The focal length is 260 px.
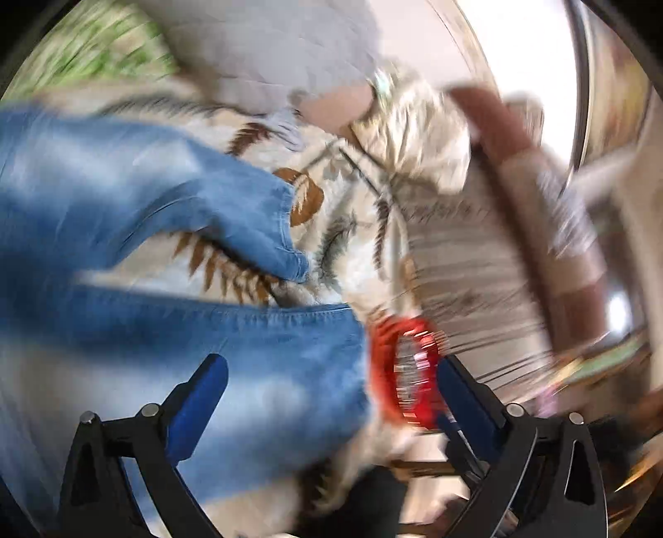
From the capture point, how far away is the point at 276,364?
0.21 m

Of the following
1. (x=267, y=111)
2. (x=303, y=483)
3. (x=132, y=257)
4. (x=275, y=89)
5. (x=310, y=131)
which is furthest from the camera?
(x=310, y=131)

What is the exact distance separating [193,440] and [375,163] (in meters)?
0.74

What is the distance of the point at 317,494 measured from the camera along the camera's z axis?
0.707 ft

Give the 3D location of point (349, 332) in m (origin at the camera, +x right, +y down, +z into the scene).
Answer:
(0.021, 0.055, 0.283)

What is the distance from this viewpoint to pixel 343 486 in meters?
0.25

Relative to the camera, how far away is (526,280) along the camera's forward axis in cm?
51.7

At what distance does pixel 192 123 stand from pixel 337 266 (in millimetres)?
281

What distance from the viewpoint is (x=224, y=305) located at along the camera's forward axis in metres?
0.20

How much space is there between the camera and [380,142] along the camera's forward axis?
59.3 centimetres

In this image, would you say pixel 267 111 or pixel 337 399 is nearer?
pixel 337 399

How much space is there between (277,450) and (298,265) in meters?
0.20

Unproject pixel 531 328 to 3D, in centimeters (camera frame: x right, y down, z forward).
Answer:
(48.7, 10.8, 46.6)

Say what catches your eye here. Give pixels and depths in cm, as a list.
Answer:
- red dish [408,373]: 42.0 cm
- cream blanket [344,224]: 40.7 cm

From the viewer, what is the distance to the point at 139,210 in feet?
0.52

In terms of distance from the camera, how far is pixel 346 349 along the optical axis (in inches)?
10.95

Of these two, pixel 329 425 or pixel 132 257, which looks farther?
pixel 329 425

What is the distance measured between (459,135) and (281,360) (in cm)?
71.9
